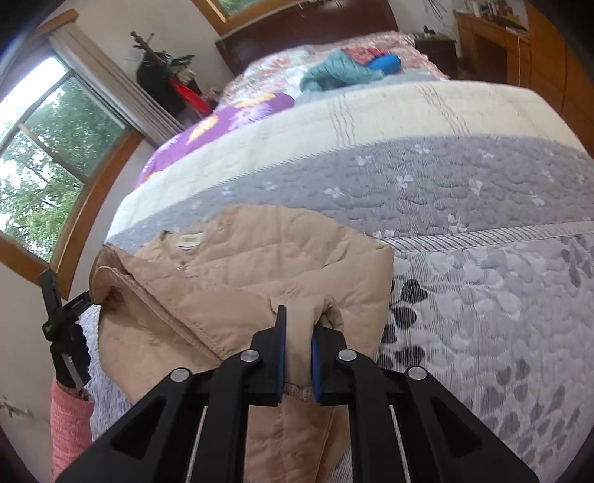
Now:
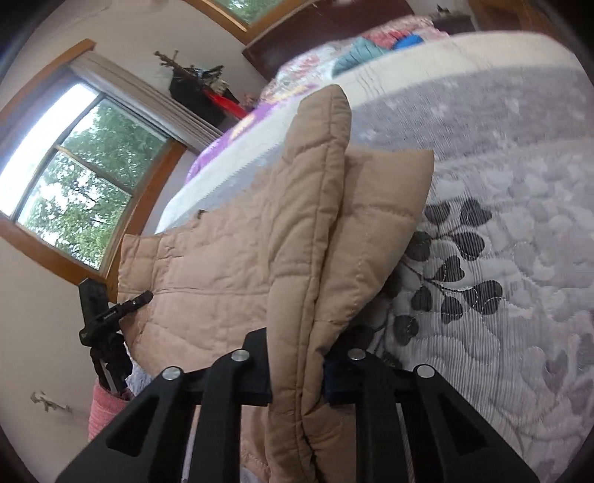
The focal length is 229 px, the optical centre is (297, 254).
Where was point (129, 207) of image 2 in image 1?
[82, 195]
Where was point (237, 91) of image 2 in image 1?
[202, 83]
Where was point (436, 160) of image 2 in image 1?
[391, 237]
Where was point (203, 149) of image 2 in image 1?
[161, 143]
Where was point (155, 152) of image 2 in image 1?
[112, 137]
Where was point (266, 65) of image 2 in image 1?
[236, 59]
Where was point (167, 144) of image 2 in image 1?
[125, 131]
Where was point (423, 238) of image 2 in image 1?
hidden
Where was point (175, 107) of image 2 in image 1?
[138, 93]
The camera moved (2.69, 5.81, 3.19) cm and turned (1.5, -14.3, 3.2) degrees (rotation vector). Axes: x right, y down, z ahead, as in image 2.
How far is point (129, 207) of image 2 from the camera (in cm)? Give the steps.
In image 1: (82, 195)
Lens distortion: too large to triangulate
Depth: about 135.4 cm
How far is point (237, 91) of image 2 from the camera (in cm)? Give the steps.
In image 1: (202, 83)
Lens distortion: too large to triangulate
Depth: about 204.5 cm
